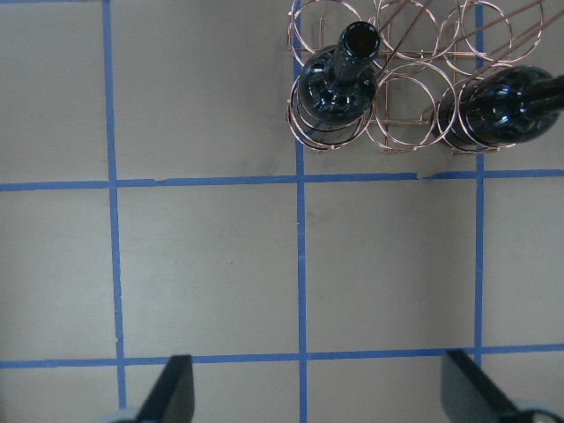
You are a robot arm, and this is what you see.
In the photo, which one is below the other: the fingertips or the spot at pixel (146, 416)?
The spot at pixel (146, 416)
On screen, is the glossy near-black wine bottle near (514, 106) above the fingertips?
Yes
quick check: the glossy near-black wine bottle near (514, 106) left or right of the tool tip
Right
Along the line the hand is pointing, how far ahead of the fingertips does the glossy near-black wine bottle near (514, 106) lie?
~211 mm
